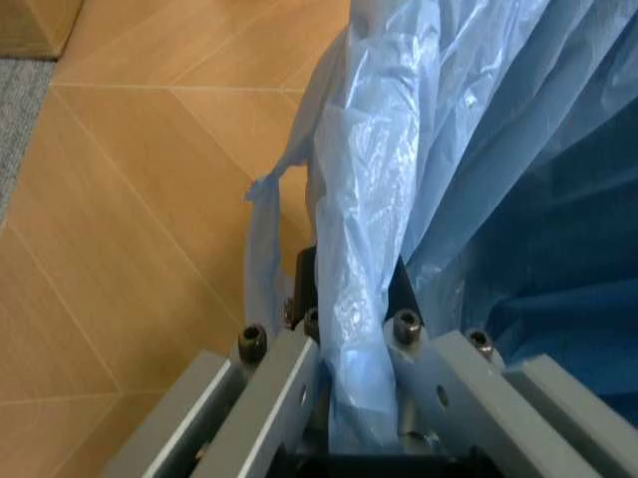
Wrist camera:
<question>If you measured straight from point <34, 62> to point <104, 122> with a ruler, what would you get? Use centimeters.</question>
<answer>approx. 17 cm</answer>
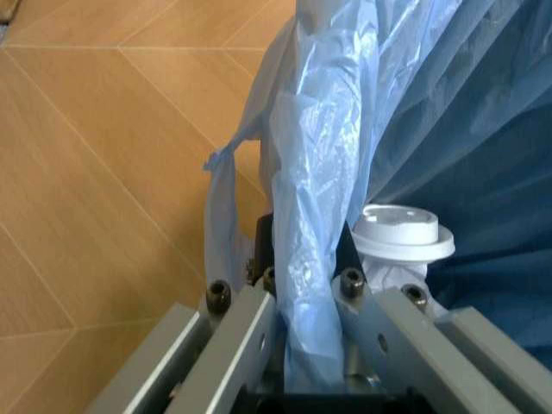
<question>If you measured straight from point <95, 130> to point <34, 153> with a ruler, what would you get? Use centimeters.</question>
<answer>approx. 9 cm</answer>
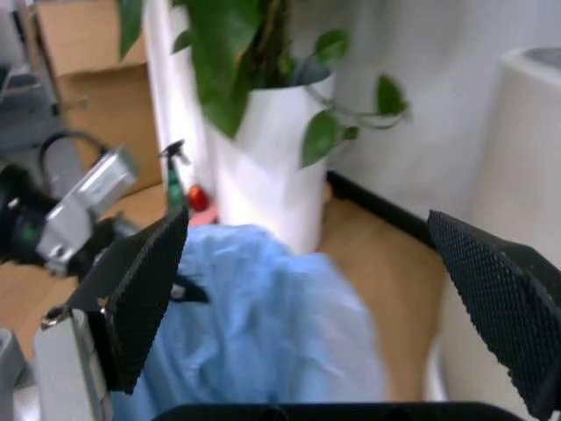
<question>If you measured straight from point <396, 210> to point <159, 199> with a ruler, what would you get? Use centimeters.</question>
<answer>approx. 94 cm</answer>
